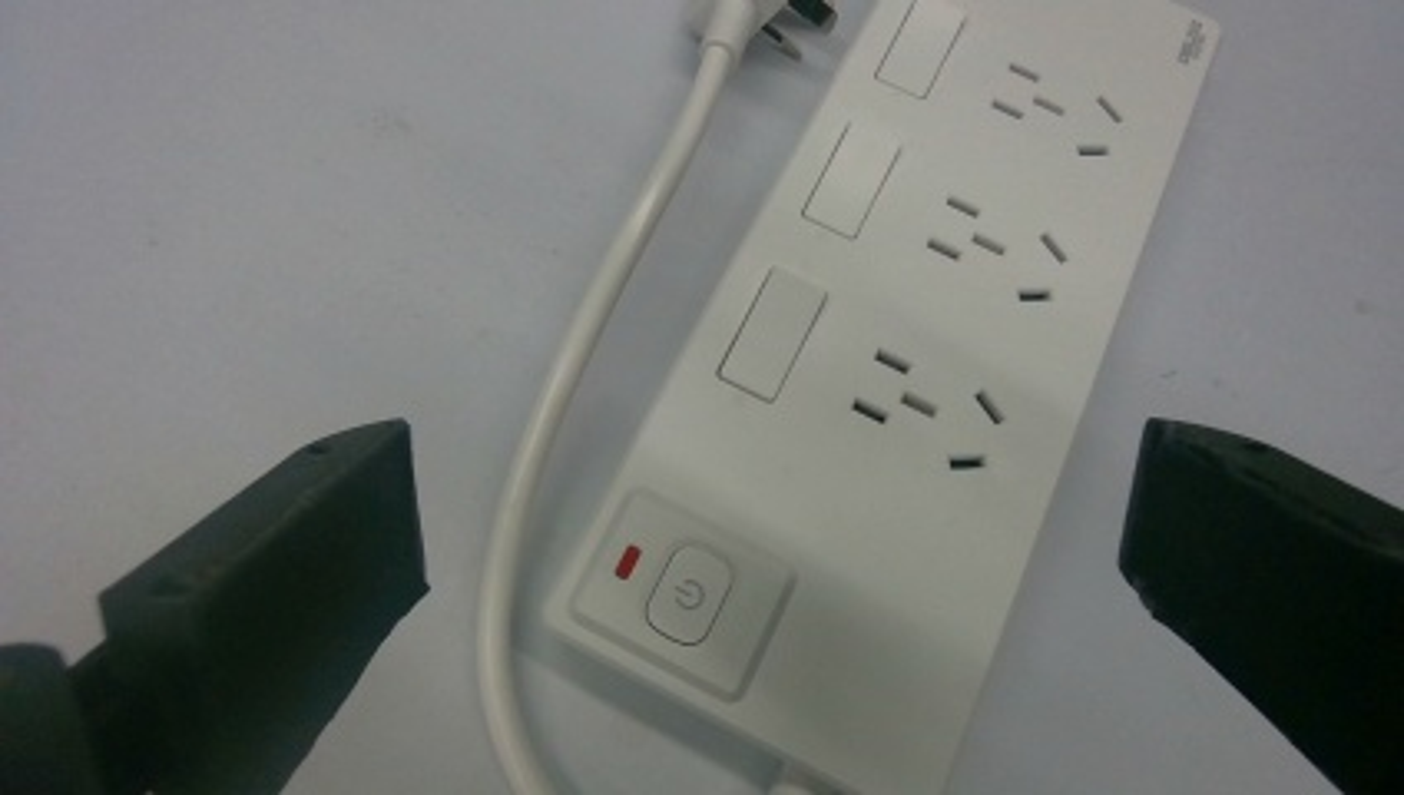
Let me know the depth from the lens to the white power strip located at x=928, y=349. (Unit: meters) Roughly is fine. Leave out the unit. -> 0.16
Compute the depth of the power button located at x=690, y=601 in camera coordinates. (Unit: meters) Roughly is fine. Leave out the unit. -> 0.14
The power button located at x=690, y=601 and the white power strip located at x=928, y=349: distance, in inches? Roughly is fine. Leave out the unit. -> 3
